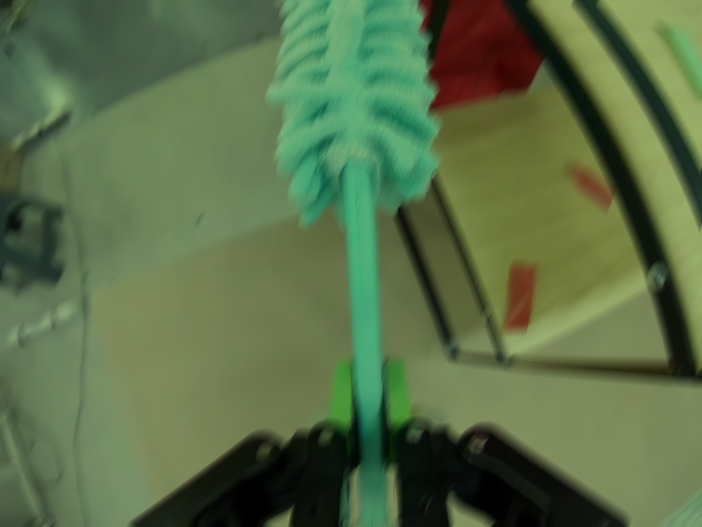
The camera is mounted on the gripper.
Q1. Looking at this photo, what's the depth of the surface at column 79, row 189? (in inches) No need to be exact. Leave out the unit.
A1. 55

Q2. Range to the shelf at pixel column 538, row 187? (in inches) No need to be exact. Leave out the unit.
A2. 11

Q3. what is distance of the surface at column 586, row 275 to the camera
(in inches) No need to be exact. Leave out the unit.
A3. 11

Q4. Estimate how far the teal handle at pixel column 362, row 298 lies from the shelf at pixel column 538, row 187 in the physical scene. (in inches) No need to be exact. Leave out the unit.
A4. 9

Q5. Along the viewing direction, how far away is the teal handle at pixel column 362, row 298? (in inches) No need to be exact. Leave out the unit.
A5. 5

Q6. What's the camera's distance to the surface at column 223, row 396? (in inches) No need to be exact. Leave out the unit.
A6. 16

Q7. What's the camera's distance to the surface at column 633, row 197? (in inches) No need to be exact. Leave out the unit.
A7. 4

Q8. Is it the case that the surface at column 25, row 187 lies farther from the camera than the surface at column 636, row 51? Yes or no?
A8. Yes.

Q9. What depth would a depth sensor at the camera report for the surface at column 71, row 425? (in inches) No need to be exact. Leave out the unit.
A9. 47

